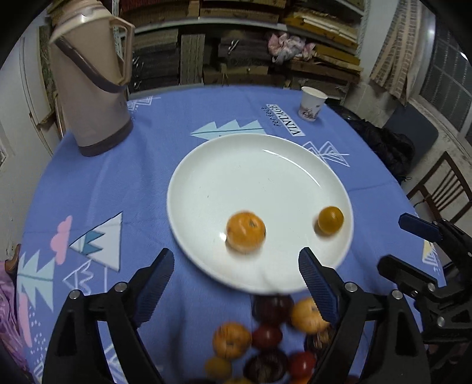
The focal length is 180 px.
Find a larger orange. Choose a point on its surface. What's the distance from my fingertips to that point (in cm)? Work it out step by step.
Where the fingertips would meet: pixel (236, 248), depth ≈ 13.1 cm
Larger orange: pixel (245, 231), depth ≈ 18.7 cm
Ahead = object depth - fingertip depth = 18.7 - 13.1 = 5.6 cm
Right of the fingertips ≈ 1.0 cm
Down from the fingertips ≈ -0.3 cm
Total distance = sqrt(ahead^2 + right^2 + down^2) = sqrt(5.6^2 + 1.0^2 + (-0.3)^2) = 5.7 cm
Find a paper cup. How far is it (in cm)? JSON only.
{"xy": [313, 103], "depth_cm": 39.6}
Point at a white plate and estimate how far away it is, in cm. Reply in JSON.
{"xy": [265, 165], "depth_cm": 30.1}
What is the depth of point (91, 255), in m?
0.19
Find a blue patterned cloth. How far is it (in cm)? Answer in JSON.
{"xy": [142, 183], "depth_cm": 26.9}
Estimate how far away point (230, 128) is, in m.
0.38
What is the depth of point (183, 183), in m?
0.24
